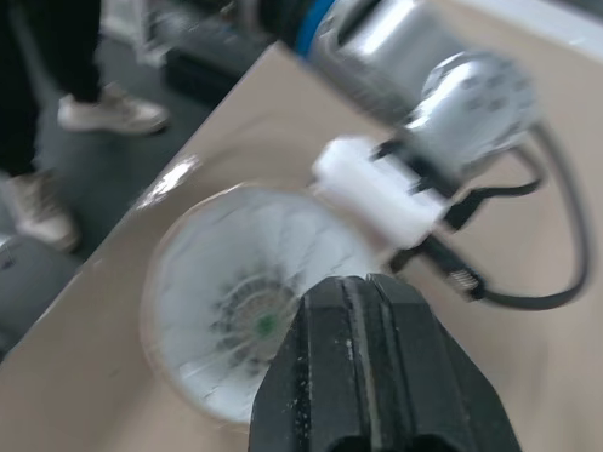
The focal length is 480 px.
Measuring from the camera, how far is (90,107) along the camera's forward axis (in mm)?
1237

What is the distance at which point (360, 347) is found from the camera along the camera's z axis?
0.067 metres

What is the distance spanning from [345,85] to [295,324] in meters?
0.192

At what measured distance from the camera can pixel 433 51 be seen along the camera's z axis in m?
0.226

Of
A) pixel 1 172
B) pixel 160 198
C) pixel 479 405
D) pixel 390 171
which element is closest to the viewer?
pixel 479 405

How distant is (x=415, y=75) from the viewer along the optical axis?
0.737ft

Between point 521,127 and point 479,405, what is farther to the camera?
point 521,127

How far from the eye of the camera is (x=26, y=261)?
395 mm

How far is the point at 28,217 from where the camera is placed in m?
1.057

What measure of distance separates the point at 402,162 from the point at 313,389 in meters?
0.162

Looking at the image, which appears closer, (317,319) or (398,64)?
(317,319)

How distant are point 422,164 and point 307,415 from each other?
0.167 metres

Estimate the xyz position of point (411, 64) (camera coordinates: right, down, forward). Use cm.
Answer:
(5.2, -7.6, 22.5)

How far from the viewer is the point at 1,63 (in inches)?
36.45

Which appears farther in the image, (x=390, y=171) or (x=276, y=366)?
(x=390, y=171)

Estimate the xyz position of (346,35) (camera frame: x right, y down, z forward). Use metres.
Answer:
(0.022, -0.093, 0.236)

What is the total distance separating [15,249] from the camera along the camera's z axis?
390 millimetres

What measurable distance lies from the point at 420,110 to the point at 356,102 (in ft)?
0.145

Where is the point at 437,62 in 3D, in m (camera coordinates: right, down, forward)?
(0.064, -0.077, 0.224)

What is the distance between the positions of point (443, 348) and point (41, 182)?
116.3 cm

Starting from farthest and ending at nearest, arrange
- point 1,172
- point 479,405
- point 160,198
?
point 1,172
point 160,198
point 479,405

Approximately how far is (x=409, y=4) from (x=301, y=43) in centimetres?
5.7

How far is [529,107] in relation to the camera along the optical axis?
21.6 cm
